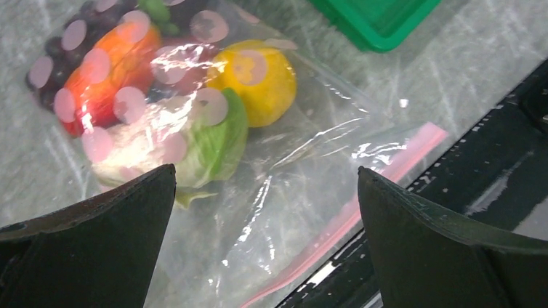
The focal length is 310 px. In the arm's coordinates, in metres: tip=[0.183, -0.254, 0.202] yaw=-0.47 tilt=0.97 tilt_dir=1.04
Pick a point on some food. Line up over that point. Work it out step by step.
Food: at (168, 98)
Spot straight below the gripper: (258, 165)
Error right in the picture ≈ -0.066 m
Error up in the picture ≈ 0.048 m
Picture right, in the arm's axes = (cos(yaw), sin(yaw)) = (cos(-0.47), sin(-0.47)) = (0.892, -0.453)
Picture up, in the arm's axes = (-sin(yaw), cos(yaw)) = (0.453, 0.892)
Move = error right · picture right + error up · picture up = -0.066 · (0.892, -0.453) + 0.048 · (0.453, 0.892) = (-0.037, 0.073) m
New position = tip + move = (0.183, -0.254) + (-0.037, 0.073) = (0.146, -0.181) m
Distance to move = √((-0.037)² + 0.073²) = 0.082 m
Lined up before moving (within 0.02 m)? 0.082 ≥ 0.02, so no
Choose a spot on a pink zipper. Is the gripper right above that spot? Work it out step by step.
Pink zipper: at (413, 147)
Spot straight below the gripper: (258, 165)
Error right in the picture ≈ 0.100 m
Error up in the picture ≈ 0.015 m
Picture right, in the arm's axes = (cos(yaw), sin(yaw)) = (cos(-0.47), sin(-0.47)) = (0.892, -0.453)
Picture up, in the arm's axes = (-sin(yaw), cos(yaw)) = (0.453, 0.892)
Move = error right · picture right + error up · picture up = 0.100 · (0.892, -0.453) + 0.015 · (0.453, 0.892) = (0.096, -0.032) m
New position = tip + move = (0.183, -0.254) + (0.096, -0.032) = (0.279, -0.286) m
Distance to move = √(0.096² + (-0.032)²) = 0.101 m
Lined up (within 0.02 m)? 0.101 ≥ 0.02, so no
